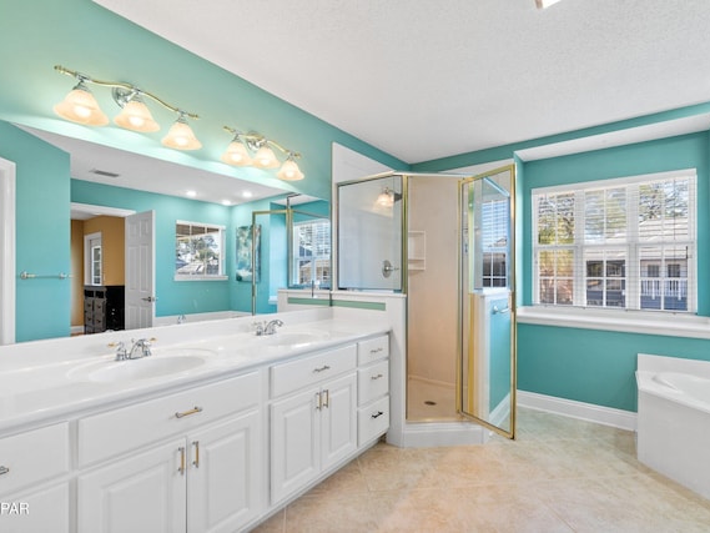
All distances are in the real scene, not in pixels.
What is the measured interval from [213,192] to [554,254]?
328 cm

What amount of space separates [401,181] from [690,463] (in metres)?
2.55

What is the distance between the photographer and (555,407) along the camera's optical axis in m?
3.33

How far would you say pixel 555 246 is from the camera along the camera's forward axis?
143 inches

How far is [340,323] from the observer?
274 centimetres

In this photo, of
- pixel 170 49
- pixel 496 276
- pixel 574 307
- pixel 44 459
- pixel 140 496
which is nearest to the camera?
pixel 44 459

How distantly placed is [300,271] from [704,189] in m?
3.36

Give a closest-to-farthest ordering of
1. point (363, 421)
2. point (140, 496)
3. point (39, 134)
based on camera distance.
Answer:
point (140, 496) → point (39, 134) → point (363, 421)

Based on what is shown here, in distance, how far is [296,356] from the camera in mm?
1791

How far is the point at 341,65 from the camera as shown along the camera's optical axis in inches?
83.7

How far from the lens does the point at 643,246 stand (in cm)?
325

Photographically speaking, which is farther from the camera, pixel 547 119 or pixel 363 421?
pixel 547 119

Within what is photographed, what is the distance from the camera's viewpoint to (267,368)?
5.39ft

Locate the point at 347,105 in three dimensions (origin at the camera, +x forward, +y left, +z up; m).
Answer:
(2.66, 0.06, 1.23)

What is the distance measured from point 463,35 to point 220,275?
6.36ft

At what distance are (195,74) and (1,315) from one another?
156 cm

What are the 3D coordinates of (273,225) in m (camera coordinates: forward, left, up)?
(2.48, 0.59, 0.30)

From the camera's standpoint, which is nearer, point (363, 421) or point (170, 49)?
point (170, 49)

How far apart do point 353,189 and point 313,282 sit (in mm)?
896

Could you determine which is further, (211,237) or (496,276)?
(496,276)

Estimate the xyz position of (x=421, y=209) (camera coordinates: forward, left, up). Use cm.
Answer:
(391, -72, 64)

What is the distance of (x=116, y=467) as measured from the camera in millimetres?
1096

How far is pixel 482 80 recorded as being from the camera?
2.33 meters
